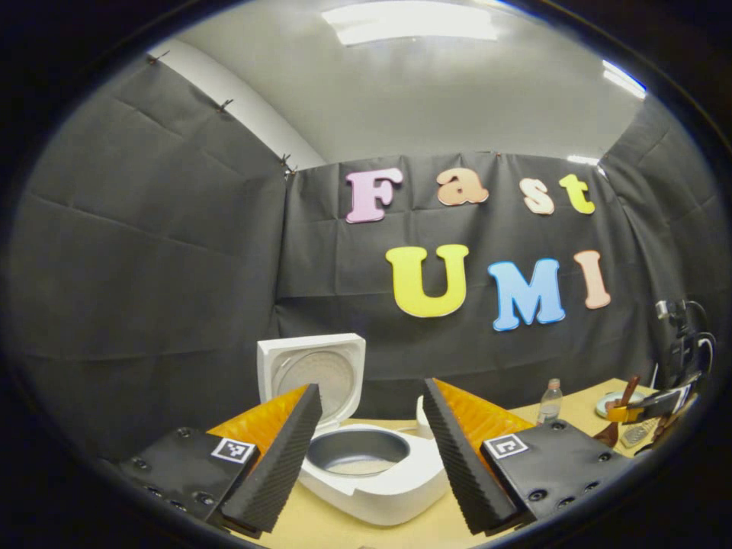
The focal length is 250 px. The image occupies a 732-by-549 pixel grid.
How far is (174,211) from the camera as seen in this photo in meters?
0.615

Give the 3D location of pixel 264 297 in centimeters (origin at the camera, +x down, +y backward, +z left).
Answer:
(12.1, -104.9, 46.5)

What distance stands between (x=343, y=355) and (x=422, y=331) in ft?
1.627

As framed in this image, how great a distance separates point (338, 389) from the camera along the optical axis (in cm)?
52.6

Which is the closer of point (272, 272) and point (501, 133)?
point (272, 272)

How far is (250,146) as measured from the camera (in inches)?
39.82

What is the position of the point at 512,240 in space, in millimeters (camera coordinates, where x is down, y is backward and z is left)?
(-175, -949, -662)

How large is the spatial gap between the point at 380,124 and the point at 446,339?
2632 millimetres

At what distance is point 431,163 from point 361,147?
1.980m

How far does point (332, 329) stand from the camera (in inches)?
39.53

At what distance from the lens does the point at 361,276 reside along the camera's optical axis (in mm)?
1051

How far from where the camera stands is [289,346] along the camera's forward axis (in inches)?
16.45

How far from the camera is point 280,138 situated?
2.119 m

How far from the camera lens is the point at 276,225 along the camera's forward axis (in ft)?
3.927

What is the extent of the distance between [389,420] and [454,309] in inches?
23.34

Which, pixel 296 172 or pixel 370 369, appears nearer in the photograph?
pixel 370 369

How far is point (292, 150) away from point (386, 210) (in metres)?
1.959

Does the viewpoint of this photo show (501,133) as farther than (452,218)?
Yes

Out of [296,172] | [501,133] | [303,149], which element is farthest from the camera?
[303,149]

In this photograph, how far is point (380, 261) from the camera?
105.4 cm

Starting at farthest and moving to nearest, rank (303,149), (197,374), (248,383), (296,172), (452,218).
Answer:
(303,149), (296,172), (452,218), (248,383), (197,374)

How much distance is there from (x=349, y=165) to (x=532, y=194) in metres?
1.030

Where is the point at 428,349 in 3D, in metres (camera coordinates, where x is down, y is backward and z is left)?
(0.339, -0.907, -0.248)
